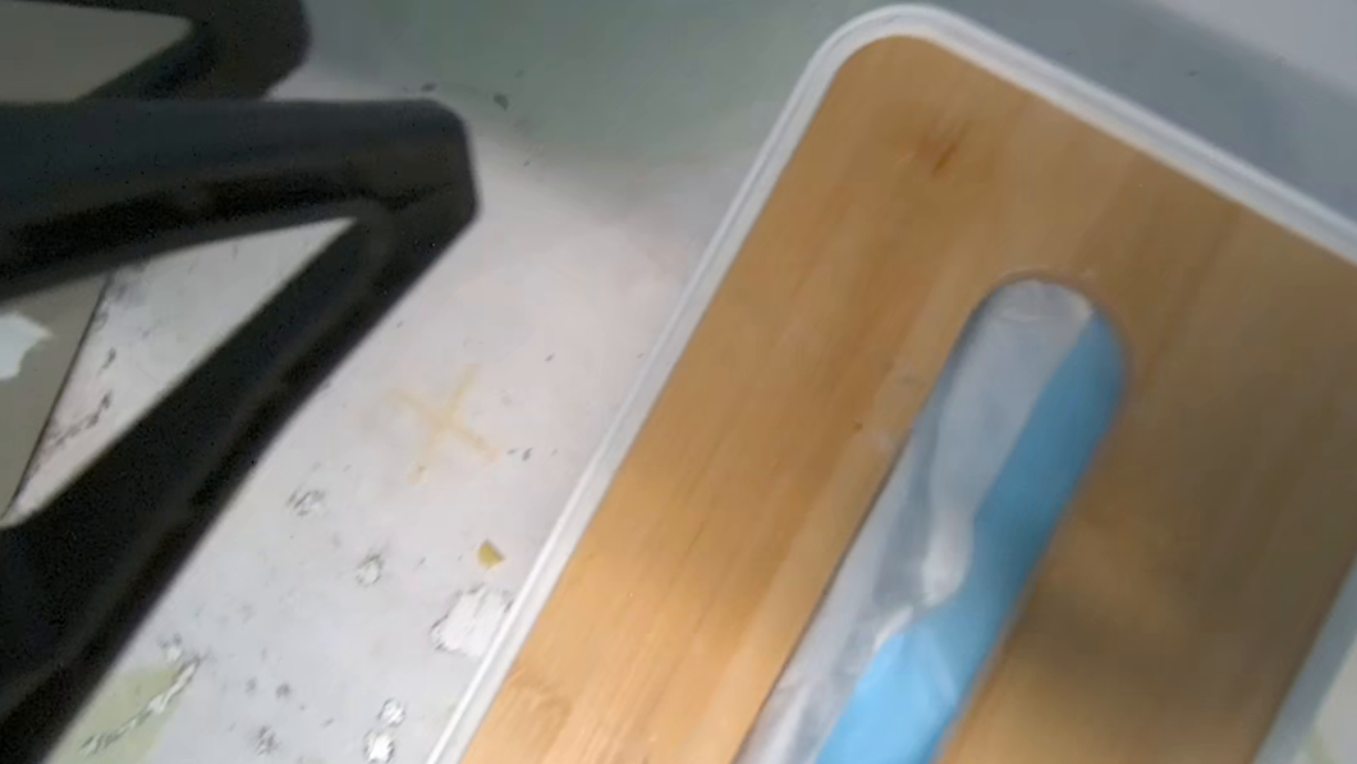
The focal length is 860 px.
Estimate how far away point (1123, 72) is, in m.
0.216
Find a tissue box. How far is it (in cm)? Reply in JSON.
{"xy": [847, 353], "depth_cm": 15.4}
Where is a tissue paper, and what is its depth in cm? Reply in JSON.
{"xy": [956, 590], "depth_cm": 14.6}
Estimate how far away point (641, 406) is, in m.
0.157
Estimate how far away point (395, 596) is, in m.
0.224
